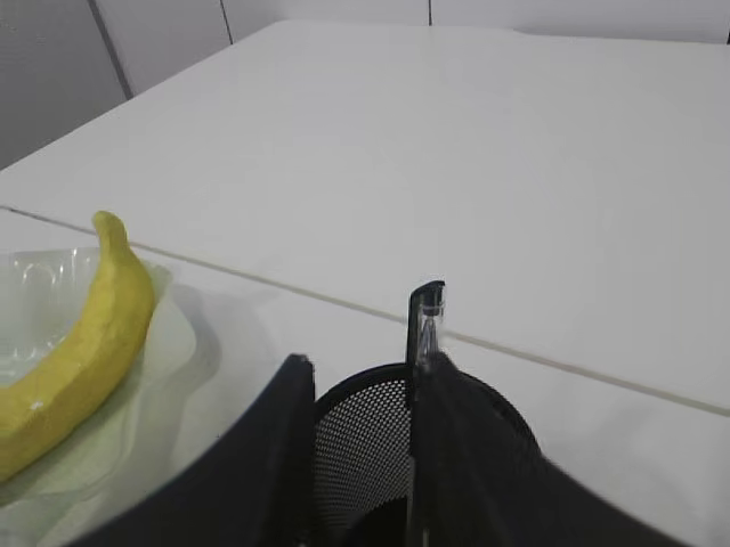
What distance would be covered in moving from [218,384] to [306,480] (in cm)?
26.1

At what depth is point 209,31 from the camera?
1.139m

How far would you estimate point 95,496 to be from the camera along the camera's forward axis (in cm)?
29.0

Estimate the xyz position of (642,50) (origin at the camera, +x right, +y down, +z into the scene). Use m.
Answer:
(0.345, -0.252, 0.708)

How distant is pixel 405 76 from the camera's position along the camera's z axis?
28.87 inches

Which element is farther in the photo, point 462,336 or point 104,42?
point 104,42

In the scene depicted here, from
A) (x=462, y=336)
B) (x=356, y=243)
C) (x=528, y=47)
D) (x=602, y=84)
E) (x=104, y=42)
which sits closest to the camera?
(x=462, y=336)

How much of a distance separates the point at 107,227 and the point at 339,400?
197 mm

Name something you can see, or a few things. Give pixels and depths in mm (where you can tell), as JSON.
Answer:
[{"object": "black mesh pen holder", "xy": [376, 433]}, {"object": "banana", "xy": [80, 342], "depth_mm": 327}]

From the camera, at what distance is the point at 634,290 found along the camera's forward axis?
37.4cm

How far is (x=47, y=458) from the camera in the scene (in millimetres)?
315

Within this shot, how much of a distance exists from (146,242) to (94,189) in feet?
0.445

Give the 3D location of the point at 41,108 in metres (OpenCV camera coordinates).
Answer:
(-0.704, -0.309, 1.221)

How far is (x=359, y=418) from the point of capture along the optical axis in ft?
0.690

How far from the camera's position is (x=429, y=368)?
0.106m

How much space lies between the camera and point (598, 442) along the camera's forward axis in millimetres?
289

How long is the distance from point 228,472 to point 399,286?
1.087 feet

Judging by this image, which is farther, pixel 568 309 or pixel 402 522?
pixel 568 309
